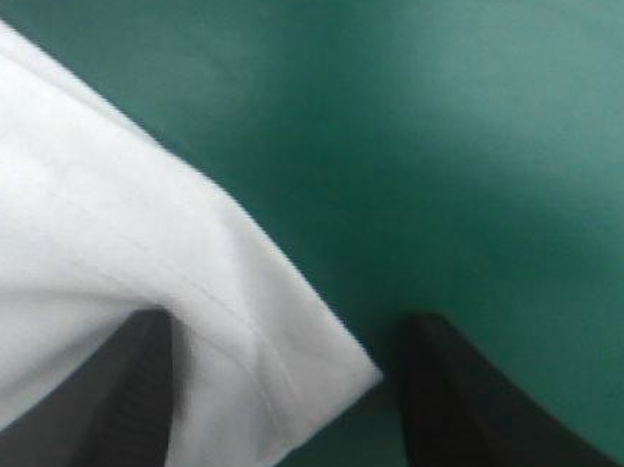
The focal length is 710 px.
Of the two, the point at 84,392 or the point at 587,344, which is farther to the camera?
the point at 587,344

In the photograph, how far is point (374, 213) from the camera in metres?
0.11

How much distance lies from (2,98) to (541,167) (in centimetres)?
7.8

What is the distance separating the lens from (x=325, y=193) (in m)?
0.11

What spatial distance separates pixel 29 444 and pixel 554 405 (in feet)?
0.27

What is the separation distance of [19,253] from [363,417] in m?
0.06

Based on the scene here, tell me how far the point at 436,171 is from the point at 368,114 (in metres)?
0.01

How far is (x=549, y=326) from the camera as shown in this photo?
0.12 metres

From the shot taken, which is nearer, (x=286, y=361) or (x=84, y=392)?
(x=84, y=392)

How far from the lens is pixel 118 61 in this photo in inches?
3.90

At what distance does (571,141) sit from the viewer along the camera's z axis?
4.05 inches

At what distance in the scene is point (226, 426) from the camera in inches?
4.86

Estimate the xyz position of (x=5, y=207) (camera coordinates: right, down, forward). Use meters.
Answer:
(-0.045, -0.004, 0.103)

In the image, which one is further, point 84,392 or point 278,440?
point 278,440

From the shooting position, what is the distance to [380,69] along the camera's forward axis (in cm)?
9.9

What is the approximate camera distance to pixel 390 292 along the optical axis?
0.11 metres

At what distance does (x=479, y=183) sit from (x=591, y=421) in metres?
0.05

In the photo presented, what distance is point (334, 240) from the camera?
11.0cm

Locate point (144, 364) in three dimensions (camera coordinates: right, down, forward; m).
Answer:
(-0.024, 0.018, 0.102)

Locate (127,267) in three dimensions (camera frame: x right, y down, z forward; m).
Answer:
(-0.028, 0.005, 0.108)
